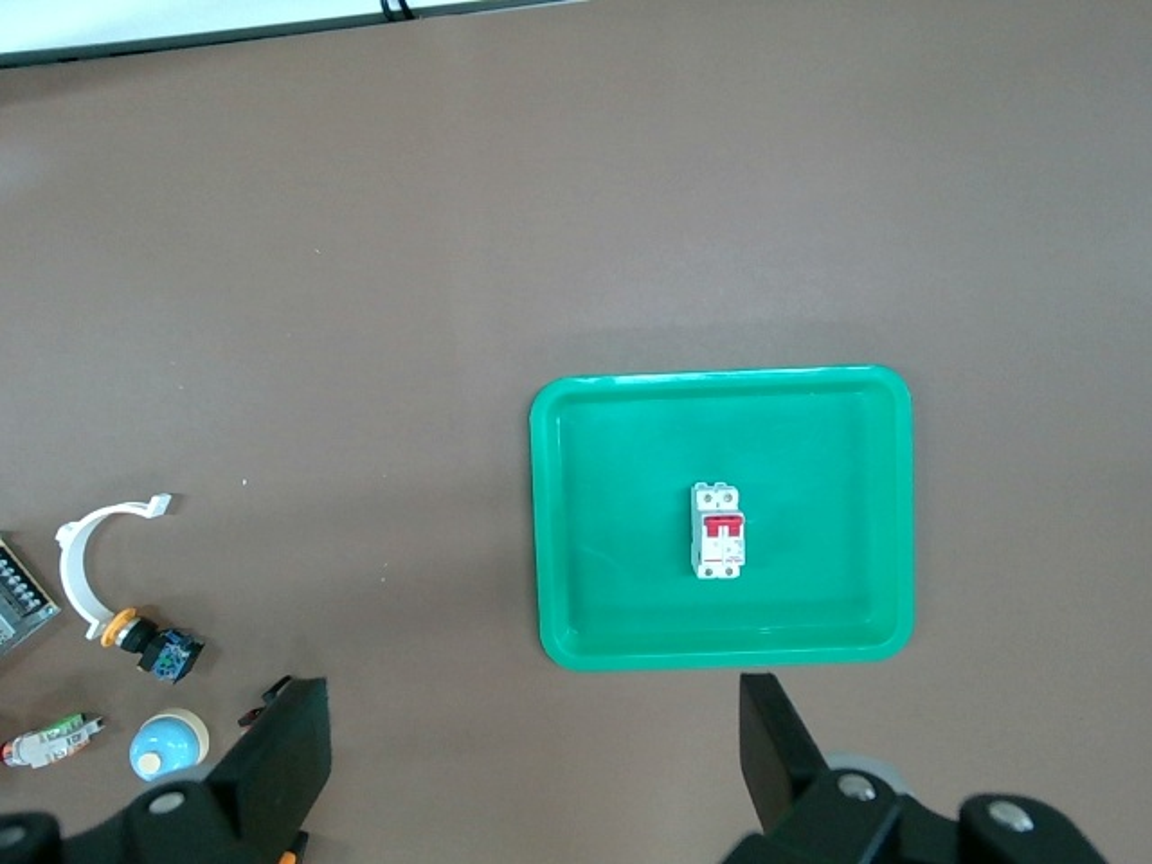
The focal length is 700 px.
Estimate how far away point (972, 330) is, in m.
0.615
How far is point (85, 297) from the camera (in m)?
0.639
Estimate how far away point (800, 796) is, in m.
0.110
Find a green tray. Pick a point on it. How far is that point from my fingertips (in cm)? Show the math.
Where the fingertips would meet: at (534, 688), depth ≈ 16.4 cm
Green tray: at (814, 441), depth ≈ 62.8 cm
Ahead = object depth − fingertip depth = 62.8 − 16.4 = 46.4 cm
Right of the fingertips ≈ 22.2 cm
Down from the fingertips ≈ -5.3 cm
Total distance = √(ahead² + right² + down²) = √(46.4² + 22.2² + (-5.3)²) = 51.7 cm
